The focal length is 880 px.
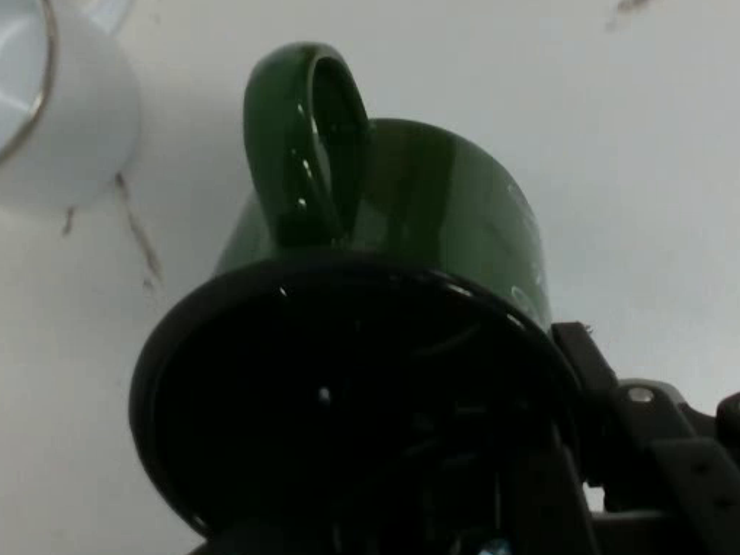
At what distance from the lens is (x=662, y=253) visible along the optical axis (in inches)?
11.79

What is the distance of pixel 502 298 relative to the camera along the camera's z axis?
14.9 centimetres

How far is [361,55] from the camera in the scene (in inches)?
12.38

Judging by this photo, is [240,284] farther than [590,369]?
No

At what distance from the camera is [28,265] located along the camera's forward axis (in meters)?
0.33

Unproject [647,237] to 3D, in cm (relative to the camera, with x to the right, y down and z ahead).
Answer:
(9.5, -1.4, 30.0)

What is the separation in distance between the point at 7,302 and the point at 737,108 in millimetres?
267

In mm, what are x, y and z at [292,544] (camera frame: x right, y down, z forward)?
(-10, 35, 117)

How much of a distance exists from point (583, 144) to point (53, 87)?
17.1cm

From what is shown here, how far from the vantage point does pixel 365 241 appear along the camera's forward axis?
5.77 inches

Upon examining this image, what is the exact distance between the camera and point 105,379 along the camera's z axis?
32.0 centimetres

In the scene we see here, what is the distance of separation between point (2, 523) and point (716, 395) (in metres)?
0.25

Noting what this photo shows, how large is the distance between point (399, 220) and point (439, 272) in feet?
0.05

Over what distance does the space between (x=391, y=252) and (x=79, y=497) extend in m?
0.22

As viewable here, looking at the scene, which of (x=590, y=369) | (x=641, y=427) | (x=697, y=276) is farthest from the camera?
(x=697, y=276)

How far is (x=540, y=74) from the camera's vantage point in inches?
12.08

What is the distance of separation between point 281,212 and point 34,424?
218mm

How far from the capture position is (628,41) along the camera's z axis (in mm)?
304

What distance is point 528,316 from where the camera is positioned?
6.00 inches

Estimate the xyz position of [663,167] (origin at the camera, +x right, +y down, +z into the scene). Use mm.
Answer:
(101, -38, 301)

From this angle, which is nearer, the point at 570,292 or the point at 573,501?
the point at 573,501

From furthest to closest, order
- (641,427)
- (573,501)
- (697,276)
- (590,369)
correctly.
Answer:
1. (697,276)
2. (590,369)
3. (641,427)
4. (573,501)

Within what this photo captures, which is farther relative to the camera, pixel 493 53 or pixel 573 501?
pixel 493 53
